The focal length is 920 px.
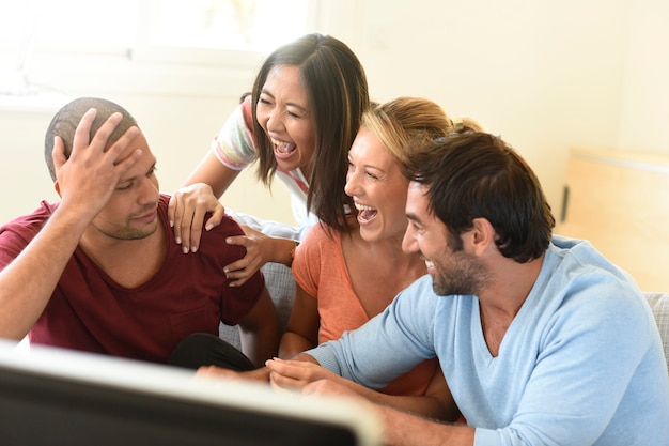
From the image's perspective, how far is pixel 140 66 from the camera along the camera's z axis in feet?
11.8

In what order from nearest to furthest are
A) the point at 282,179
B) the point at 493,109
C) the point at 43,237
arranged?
the point at 43,237, the point at 282,179, the point at 493,109

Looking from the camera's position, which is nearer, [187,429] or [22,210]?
[187,429]

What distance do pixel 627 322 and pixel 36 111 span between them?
234 centimetres

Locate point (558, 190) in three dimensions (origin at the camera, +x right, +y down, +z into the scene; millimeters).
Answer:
(1068, -153, 4406)

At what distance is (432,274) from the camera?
1521 mm

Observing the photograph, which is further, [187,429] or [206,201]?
[206,201]

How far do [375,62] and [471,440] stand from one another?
273 cm

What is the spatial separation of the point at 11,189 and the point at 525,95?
2.33m

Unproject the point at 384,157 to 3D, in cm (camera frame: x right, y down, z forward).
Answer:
(9, -12, 175)

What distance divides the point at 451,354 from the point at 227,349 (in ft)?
1.37

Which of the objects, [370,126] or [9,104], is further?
[9,104]

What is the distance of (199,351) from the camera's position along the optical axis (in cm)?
170

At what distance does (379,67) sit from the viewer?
156 inches

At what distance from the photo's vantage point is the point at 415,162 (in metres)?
1.52

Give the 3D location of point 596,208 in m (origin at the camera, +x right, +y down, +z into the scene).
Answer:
(1.15, -0.07, 4.06)

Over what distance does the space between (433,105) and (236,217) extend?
24.6 inches

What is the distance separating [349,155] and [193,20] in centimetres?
224

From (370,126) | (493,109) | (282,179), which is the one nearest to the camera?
(370,126)

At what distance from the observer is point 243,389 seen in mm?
539

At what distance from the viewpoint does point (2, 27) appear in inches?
140

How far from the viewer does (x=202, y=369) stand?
1.59 meters

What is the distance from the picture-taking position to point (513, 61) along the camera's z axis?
4223mm
